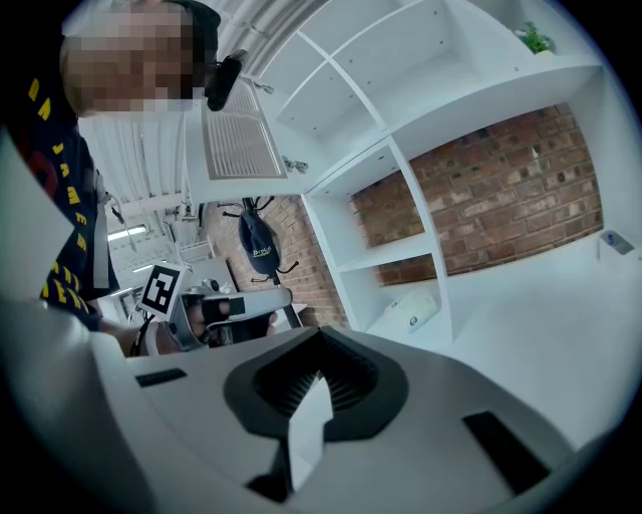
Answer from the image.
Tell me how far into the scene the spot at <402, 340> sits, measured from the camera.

I'd say 0.36 m.

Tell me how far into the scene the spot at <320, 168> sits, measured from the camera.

I'd say 0.55 m.

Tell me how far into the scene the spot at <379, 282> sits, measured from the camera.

I'd say 0.68 m.

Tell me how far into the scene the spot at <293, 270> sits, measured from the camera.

I'd say 1.07 m.

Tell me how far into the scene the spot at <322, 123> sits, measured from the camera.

I'd say 0.55 m.

